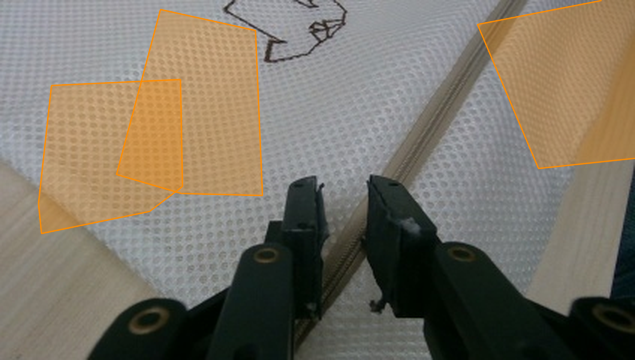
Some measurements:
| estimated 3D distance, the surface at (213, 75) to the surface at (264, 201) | 3.2 inches. |
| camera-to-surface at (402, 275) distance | 3.0 inches. |
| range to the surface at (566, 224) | 6.1 inches. |
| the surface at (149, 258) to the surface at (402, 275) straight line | 3.3 inches. |
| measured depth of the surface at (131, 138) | 5.7 inches. |
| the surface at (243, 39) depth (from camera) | 7.0 inches. |
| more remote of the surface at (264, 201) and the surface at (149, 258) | The surface at (264, 201). |
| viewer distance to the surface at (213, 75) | 6.7 inches. |
